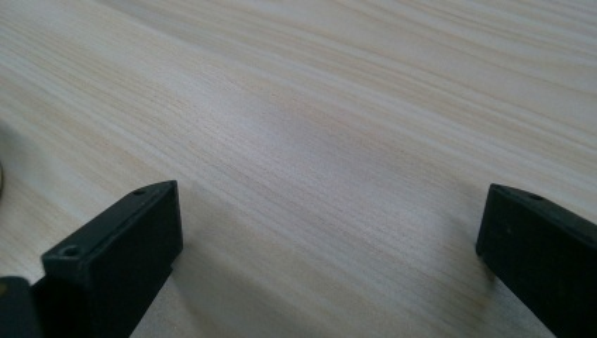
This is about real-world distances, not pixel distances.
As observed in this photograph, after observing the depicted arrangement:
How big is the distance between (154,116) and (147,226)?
65mm

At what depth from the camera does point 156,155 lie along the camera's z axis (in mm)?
110

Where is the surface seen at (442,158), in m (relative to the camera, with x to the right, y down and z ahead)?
(0.052, -0.004, 0.110)

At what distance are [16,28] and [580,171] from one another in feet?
0.793

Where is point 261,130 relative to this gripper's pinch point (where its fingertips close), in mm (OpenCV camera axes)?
(-23, -21, 3)

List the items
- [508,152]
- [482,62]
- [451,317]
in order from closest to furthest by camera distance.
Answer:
[451,317] < [508,152] < [482,62]

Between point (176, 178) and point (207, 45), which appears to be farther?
point (207, 45)

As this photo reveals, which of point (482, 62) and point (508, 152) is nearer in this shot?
point (508, 152)

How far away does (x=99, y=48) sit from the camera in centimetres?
13.5

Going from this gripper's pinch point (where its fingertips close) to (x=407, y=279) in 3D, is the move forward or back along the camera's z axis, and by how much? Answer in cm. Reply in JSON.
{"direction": "back", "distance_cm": 2.1}

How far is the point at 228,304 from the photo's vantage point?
8.8 cm

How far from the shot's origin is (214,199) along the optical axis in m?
0.103

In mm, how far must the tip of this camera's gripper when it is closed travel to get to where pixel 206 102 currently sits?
57

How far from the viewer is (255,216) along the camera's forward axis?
0.100 m

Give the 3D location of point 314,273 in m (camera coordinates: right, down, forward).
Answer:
(0.005, 0.032, 0.092)

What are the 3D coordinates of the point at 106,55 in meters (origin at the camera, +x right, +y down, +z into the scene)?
(-0.084, -0.050, 0.133)

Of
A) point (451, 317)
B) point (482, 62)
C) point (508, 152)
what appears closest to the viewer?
point (451, 317)

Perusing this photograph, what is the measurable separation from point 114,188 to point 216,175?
0.035 metres

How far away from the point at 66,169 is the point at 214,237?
0.060 metres

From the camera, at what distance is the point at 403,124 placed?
117 millimetres

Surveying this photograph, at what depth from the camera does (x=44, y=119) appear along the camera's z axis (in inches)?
4.62

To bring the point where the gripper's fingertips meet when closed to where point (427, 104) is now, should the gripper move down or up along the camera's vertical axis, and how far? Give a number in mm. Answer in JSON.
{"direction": "up", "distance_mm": 32}

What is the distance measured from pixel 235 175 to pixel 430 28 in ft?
0.372

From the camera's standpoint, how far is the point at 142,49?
0.135 m

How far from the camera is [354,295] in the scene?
3.51 inches

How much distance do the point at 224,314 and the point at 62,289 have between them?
4.6 centimetres

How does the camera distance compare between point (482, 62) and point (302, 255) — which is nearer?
point (302, 255)
